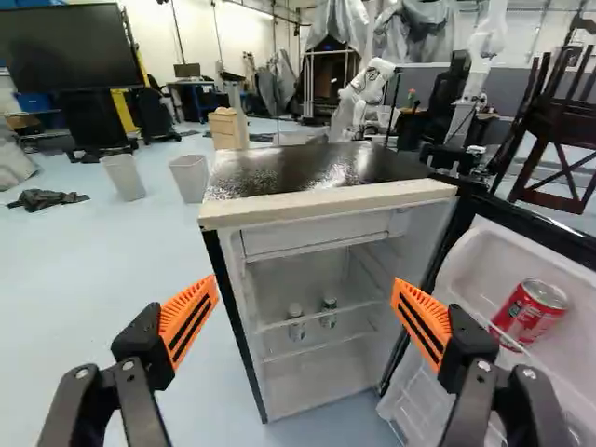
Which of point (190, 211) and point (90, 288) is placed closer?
point (90, 288)

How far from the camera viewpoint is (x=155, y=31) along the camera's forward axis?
17.023 ft

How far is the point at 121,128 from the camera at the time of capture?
3.432 meters

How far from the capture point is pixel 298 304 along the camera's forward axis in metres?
0.716

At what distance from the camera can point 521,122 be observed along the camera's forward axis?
5.944 ft

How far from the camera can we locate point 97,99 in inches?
116.90

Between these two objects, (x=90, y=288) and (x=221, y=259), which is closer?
(x=221, y=259)

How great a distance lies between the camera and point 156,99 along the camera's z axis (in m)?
3.981

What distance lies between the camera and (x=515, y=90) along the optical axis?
7.922 ft

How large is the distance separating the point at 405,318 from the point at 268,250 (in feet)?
1.021

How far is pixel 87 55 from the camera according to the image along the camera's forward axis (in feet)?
8.546

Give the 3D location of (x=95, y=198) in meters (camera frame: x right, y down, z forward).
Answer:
(-2.154, -0.340, 2.220)

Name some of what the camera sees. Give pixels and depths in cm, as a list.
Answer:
- door (484,257): 37.8 cm
- red can (529,311): 28.6 cm

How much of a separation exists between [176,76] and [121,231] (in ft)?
19.811

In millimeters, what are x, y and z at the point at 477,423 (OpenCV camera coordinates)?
(63, 71, 80)

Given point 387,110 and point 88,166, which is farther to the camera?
point 88,166

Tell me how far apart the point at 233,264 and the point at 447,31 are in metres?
4.253

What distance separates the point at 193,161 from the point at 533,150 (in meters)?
2.704
